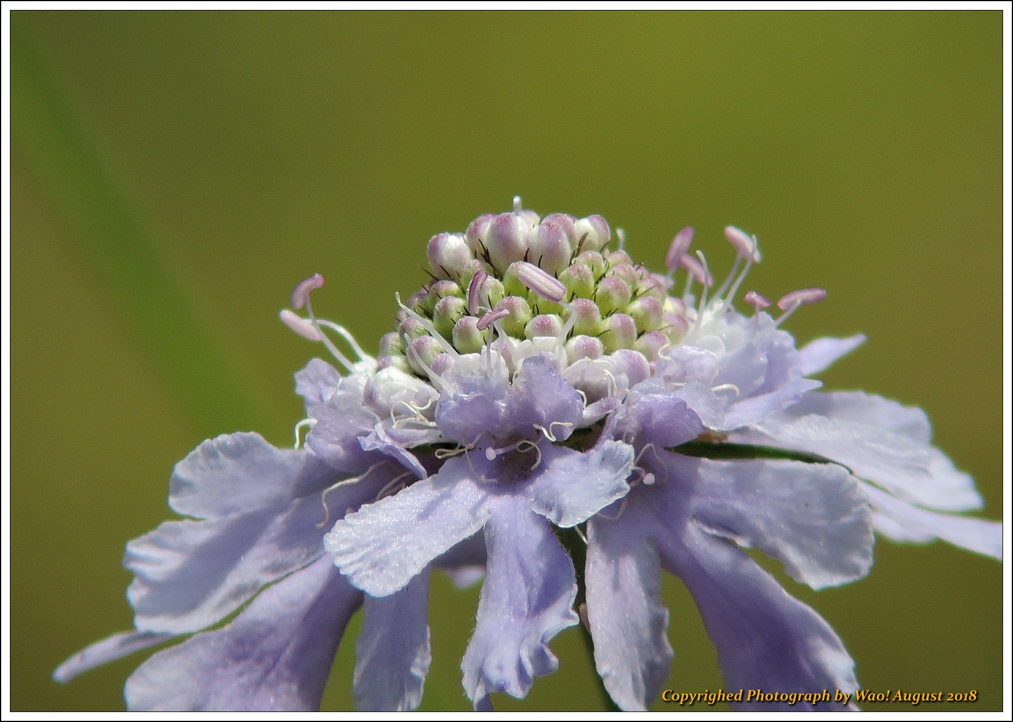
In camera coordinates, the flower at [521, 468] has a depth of 4.5 centimetres.
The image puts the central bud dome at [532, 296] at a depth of 4.7 centimetres.
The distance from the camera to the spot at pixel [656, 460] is 4.4 centimetres.
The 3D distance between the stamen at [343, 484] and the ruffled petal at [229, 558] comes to 0.5 centimetres.
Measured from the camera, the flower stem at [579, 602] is 4.4 centimetres away.
